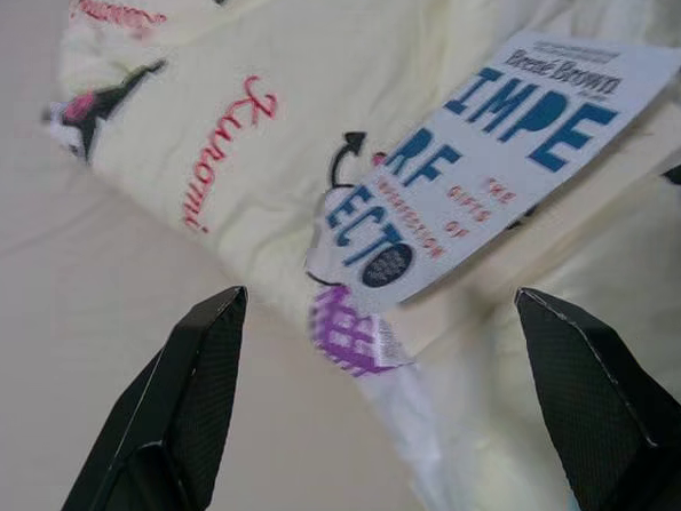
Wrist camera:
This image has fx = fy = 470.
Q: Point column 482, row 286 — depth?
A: 24.5 centimetres
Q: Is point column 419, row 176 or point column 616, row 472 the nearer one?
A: point column 616, row 472
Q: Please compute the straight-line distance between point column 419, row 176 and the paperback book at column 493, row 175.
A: 5.1 centimetres
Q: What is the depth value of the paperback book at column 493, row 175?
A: 24.6 centimetres
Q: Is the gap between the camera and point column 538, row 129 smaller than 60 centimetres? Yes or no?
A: yes
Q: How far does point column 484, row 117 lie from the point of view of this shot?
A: 27.6 centimetres
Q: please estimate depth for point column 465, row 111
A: 29.1 centimetres
